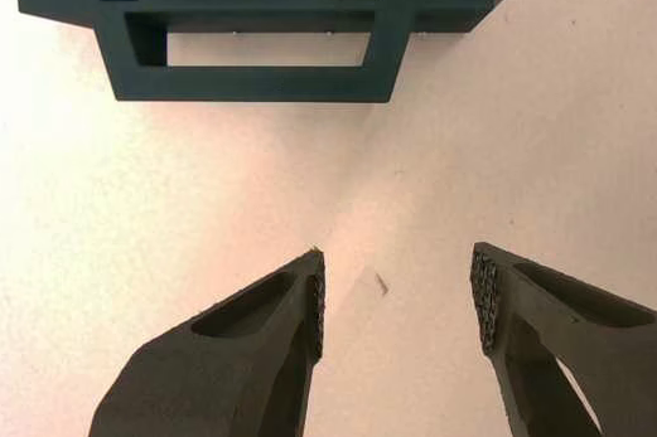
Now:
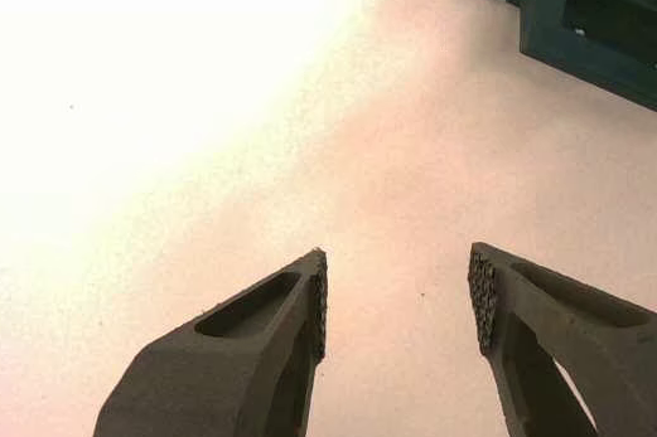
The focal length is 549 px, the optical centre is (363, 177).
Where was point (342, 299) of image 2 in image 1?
hidden
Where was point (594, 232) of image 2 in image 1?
[359, 218]
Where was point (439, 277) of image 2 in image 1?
hidden
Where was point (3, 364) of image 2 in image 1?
out of view
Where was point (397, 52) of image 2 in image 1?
[91, 123]
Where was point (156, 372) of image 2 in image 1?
on the gripper
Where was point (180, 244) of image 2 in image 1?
out of view
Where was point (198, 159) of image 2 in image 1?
out of view
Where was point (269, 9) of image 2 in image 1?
out of view
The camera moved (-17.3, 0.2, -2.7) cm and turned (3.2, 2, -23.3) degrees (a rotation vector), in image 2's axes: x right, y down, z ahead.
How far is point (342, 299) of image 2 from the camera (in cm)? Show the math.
Match in image 1: hidden, so can't triangulate
Depth ≈ 36.0 cm
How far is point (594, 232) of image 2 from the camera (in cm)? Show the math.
Match in image 1: (359, 218)
Lens distortion: small
Without the rotation = (359, 218) rotated by (-3.2, -2, 23.3) degrees = (318, 239)
Parallax in x = 318 - 594 = -276 px
Pixels from centre = 318 - 363 = -45 px
Depth = (focal length * move right - pixels from centre * move ahead) / parallax = (549 * (-17.3) - (-45) * (-2.7)) / (-276) = (-9497.7 - 121.5) / (-276) = -9619.2 / (-276) = 34.9 cm
